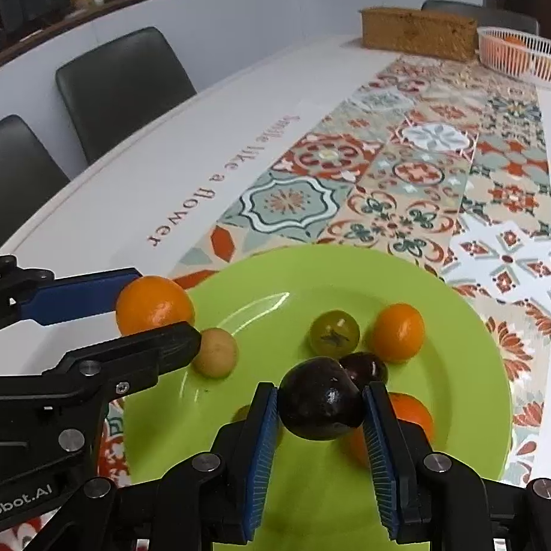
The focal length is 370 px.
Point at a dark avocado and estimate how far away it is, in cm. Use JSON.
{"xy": [322, 398], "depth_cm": 10.8}
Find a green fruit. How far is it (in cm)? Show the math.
Pixel: (334, 330)
Edge pixels: (308, 329), (361, 338)
Apparent span = sqrt((361 - 308)**2 + (338 - 329)**2) = 54 px
Physical span ~ 3.0 cm
Distance from the camera = focal length * physical span / apparent span = 370 * 3.0 / 54 = 20.6 cm
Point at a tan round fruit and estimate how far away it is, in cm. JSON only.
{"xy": [216, 352], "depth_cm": 20.4}
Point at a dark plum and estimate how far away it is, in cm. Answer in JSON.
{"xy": [370, 367], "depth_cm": 18.6}
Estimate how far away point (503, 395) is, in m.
0.176
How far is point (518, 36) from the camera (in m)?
0.641
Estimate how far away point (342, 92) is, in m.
0.514
